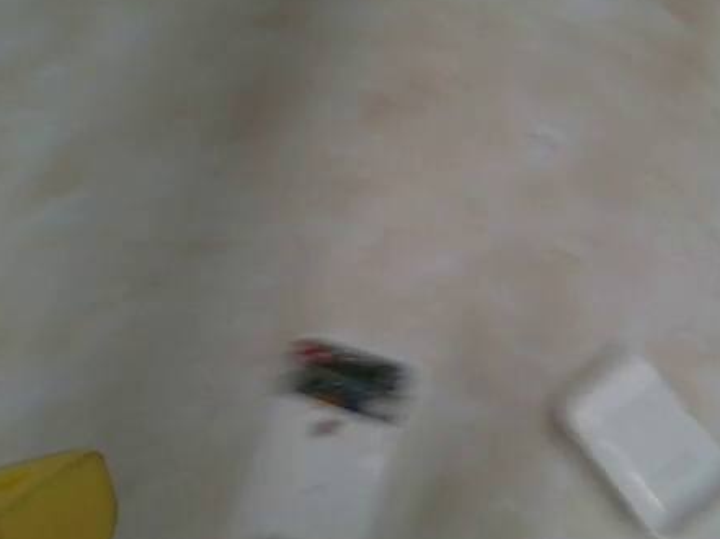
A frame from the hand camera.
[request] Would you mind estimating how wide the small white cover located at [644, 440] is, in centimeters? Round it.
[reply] 4cm
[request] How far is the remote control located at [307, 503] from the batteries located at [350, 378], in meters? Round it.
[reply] 0.04m
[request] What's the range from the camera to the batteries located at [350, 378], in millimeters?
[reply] 234mm
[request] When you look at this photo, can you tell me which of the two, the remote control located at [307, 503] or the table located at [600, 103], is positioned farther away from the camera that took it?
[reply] The table
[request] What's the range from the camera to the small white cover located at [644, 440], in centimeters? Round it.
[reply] 22cm
